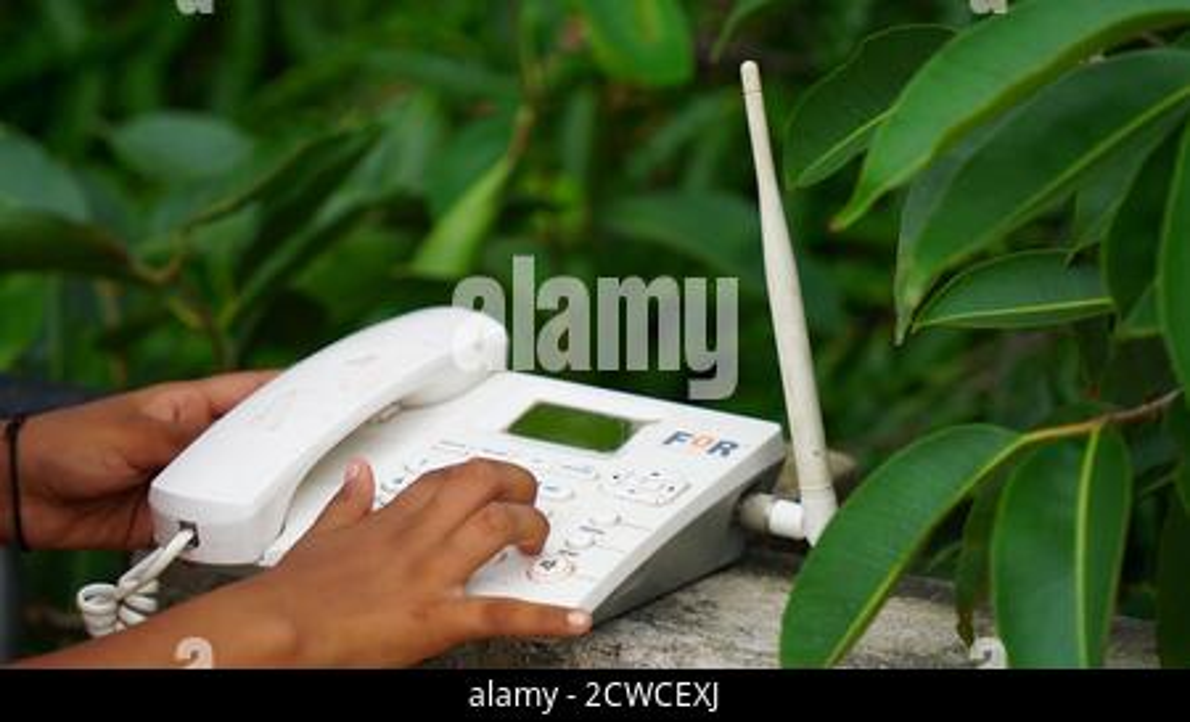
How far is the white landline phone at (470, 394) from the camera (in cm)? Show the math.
Edges: (85, 627), (774, 161)
Real size parallel to the image plane ≈ 31.7 cm
Apparent size = √((774 - 85)² + (627 - 161)²) = 832 px
Focal length ≈ 3820 px
Distance from the camera = focal length · real size / apparent size = 3820 · 31.7 / 832 = 145.5 cm
